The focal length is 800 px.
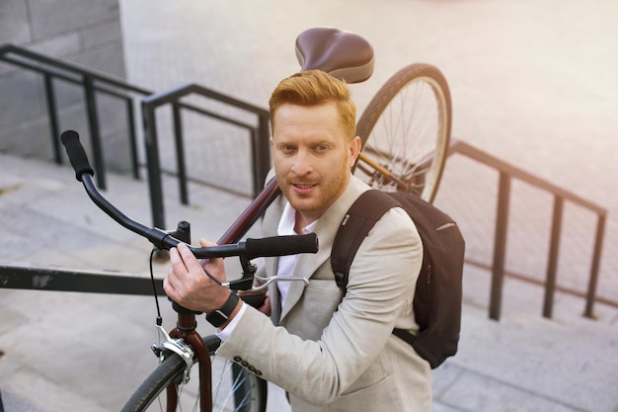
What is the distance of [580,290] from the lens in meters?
6.66

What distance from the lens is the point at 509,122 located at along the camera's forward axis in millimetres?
10016

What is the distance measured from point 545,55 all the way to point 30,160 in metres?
8.36

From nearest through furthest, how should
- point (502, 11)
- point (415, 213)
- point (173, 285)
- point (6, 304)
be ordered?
point (173, 285) → point (415, 213) → point (6, 304) → point (502, 11)

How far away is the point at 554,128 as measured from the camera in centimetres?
973

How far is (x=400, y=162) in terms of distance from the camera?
350 centimetres

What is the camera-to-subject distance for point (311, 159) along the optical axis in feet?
6.39

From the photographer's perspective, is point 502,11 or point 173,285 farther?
point 502,11

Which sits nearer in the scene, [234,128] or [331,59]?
[331,59]

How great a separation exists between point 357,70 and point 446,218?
78cm

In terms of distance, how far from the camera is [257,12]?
15430 mm

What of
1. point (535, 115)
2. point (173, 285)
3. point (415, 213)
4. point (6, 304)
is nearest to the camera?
point (173, 285)

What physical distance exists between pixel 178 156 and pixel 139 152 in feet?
8.14

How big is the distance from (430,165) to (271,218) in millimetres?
1538

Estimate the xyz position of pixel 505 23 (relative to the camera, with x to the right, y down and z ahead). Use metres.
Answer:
(3.44, -3.19, 14.00)

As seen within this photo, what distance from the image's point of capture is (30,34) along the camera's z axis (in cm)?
652

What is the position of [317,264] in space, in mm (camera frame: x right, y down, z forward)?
(22, 150, 2062)

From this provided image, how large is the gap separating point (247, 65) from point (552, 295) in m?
7.56

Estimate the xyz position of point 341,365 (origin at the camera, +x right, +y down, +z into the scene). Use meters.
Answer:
(0.08, 0.38, 1.92)

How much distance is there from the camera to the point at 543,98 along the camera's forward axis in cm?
1066

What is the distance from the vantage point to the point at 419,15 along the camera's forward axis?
1477cm

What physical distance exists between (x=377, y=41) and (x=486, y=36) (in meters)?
1.84

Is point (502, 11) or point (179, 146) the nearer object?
point (179, 146)
